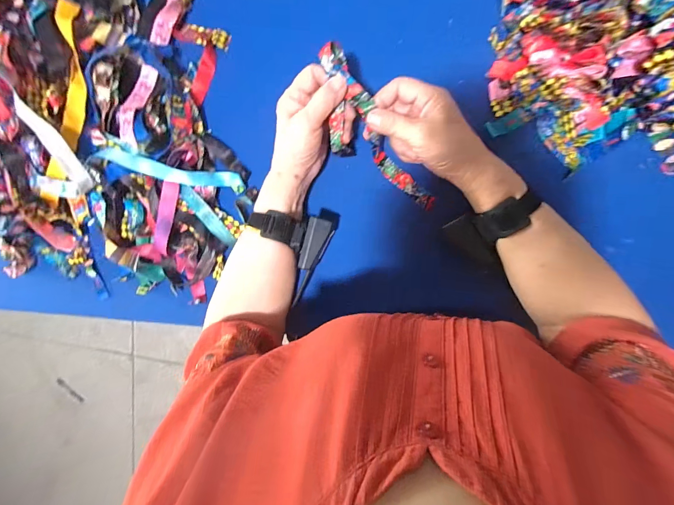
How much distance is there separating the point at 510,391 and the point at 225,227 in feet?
1.28

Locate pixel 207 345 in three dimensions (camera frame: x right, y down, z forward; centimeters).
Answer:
(-15.2, 10.8, 35.6)

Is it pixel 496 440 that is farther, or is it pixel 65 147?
pixel 65 147

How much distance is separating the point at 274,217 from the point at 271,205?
20 mm

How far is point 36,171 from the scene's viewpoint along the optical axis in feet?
1.38

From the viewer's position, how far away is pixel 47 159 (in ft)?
1.36

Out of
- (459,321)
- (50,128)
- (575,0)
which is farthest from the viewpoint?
(50,128)

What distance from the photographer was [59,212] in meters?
0.46

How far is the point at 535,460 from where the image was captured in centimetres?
18.5

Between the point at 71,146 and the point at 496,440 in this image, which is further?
the point at 71,146

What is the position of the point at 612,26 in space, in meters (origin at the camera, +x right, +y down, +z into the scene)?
(0.280, -0.230, 0.308)

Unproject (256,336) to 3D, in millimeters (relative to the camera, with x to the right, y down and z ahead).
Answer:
(-97, 101, 366)

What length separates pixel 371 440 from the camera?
20.6 centimetres

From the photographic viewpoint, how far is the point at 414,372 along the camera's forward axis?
24.9cm

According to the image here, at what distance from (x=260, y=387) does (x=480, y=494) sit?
170mm

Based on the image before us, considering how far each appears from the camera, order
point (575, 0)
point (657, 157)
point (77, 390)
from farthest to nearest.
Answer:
point (77, 390) > point (657, 157) > point (575, 0)

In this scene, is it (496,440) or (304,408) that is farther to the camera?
(304,408)

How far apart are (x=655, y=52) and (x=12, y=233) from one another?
0.92 meters

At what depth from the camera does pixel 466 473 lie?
0.581ft

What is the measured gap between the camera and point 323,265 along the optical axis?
0.44 m

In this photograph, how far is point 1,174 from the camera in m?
0.44

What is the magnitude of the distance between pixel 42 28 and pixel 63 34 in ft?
0.08

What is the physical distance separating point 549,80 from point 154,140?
1.650ft
